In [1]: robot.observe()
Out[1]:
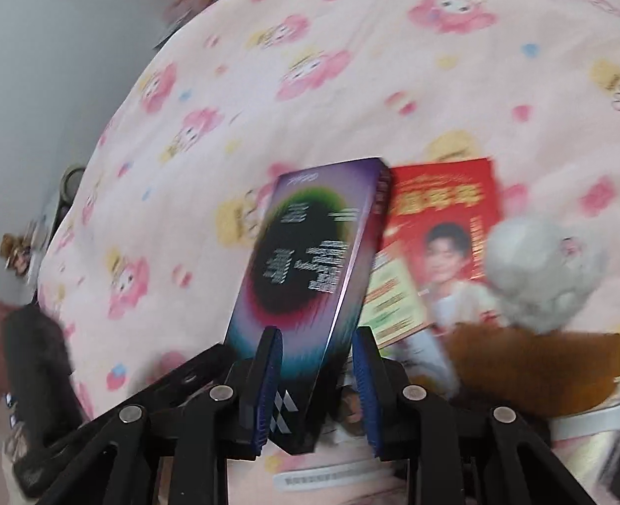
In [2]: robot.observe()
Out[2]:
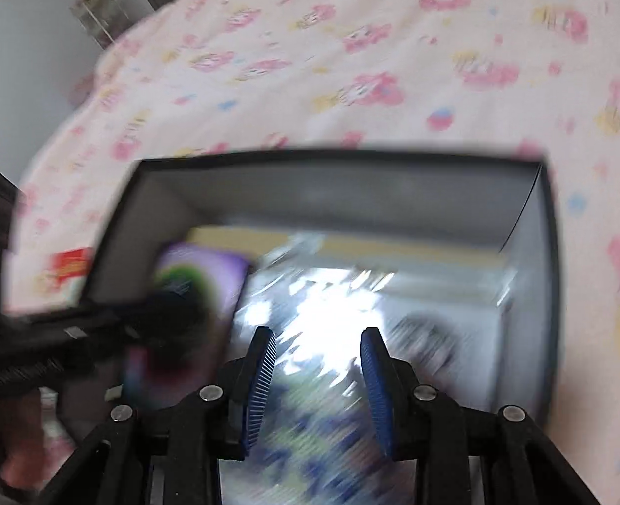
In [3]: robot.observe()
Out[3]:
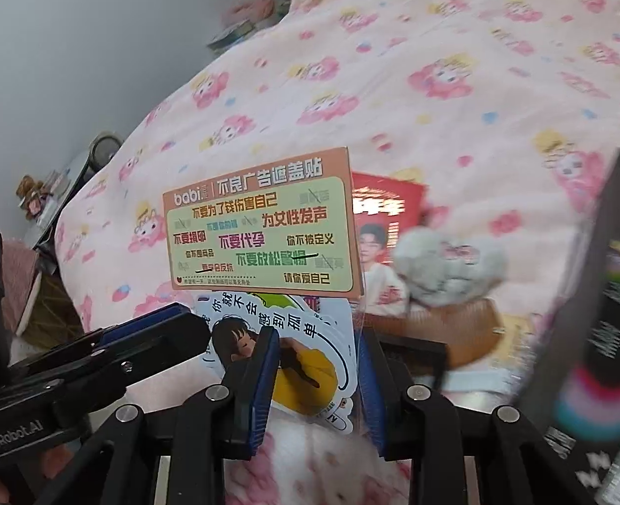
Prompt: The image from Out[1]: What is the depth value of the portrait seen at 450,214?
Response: The portrait seen at 450,214 has a depth from the camera of 0.160 m.

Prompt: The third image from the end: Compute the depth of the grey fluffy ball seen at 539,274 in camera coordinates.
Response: The image puts the grey fluffy ball seen at 539,274 at a depth of 0.113 m.

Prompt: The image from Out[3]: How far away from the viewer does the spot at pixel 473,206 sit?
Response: The estimated depth of the spot at pixel 473,206 from the camera is 0.255 m.

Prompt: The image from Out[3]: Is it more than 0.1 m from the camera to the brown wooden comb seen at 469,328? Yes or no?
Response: yes

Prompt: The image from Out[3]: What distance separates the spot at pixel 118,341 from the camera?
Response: The range from the camera to the spot at pixel 118,341 is 0.095 m.

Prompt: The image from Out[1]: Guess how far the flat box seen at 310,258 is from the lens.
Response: The distance from the camera to the flat box seen at 310,258 is 0.177 m.

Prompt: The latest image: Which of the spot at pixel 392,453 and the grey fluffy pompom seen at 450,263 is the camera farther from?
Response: Looking at the spot at pixel 392,453 and the grey fluffy pompom seen at 450,263, the one further back is the grey fluffy pompom seen at 450,263.

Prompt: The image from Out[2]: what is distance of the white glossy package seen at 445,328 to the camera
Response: The image puts the white glossy package seen at 445,328 at a depth of 0.157 m.

